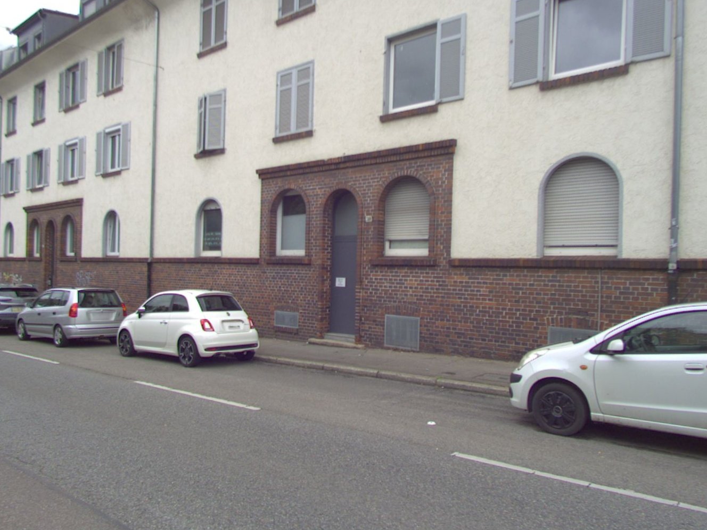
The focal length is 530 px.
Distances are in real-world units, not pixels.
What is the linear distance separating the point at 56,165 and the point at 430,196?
1876cm

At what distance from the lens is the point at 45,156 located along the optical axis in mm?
23367

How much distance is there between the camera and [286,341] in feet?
45.4

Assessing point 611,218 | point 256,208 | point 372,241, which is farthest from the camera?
point 256,208

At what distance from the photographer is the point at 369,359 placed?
1075 cm

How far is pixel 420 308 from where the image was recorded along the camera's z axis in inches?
447

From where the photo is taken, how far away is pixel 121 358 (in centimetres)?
1140

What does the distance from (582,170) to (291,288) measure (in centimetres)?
721

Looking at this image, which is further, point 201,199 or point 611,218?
point 201,199

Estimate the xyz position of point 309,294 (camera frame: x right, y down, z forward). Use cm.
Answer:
(-113, 71, 1329)

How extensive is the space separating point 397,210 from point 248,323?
4.09 meters

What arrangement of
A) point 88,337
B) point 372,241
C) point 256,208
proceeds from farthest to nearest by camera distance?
point 256,208, point 88,337, point 372,241

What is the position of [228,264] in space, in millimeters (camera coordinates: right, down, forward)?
(-3637, -19, 15165)

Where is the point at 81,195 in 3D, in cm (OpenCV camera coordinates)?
(-1120, -280, 2115)

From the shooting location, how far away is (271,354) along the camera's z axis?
38.0ft

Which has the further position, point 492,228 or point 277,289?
point 277,289

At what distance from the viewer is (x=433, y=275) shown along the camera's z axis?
36.6 ft

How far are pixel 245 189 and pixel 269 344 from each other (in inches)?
176

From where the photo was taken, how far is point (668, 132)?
28.9 feet

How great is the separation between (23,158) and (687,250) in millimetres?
27311

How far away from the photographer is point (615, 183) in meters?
9.41

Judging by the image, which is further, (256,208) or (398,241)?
(256,208)

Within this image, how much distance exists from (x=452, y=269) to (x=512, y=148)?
251 cm
